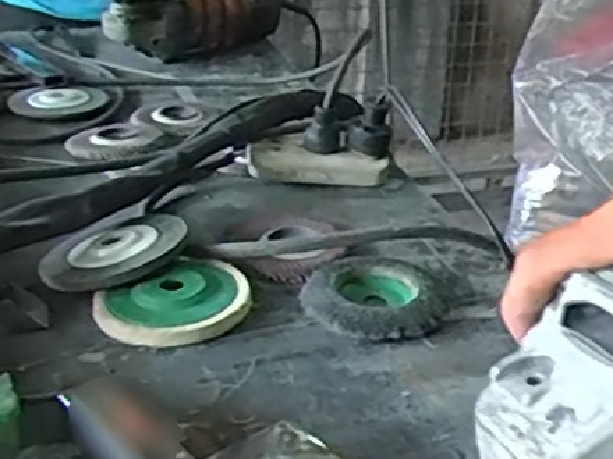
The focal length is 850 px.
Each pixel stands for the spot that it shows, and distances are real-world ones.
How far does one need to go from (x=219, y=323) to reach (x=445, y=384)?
0.14 meters

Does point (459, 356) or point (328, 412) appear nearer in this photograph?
point (328, 412)

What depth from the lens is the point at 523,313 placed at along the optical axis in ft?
1.04

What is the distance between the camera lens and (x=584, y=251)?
300 millimetres

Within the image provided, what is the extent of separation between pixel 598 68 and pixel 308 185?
1.68 m

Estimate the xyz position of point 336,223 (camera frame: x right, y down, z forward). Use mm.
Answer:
(23, -5, 662)

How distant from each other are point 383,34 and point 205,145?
1768 mm

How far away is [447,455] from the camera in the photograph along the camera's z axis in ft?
1.39

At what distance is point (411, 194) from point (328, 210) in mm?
83

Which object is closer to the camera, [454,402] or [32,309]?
[454,402]

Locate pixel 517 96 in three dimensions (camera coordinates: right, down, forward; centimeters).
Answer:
(55.9, -35.3, 222.5)

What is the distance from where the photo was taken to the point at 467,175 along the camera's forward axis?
7.782 feet

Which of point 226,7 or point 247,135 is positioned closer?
point 247,135

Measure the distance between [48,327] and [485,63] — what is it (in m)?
2.08

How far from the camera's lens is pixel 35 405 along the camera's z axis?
1.480ft

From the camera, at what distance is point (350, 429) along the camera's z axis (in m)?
0.44

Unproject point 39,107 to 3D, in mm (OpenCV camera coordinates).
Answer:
(-264, -121, 847)

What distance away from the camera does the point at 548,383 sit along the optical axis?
0.29m

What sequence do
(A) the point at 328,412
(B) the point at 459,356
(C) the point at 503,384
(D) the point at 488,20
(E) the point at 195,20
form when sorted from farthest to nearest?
1. (D) the point at 488,20
2. (E) the point at 195,20
3. (B) the point at 459,356
4. (A) the point at 328,412
5. (C) the point at 503,384

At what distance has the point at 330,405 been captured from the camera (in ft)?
1.50

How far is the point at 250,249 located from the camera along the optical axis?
568mm

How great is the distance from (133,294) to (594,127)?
1890mm

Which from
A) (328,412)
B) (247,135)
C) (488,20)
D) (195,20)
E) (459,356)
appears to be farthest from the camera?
(488,20)
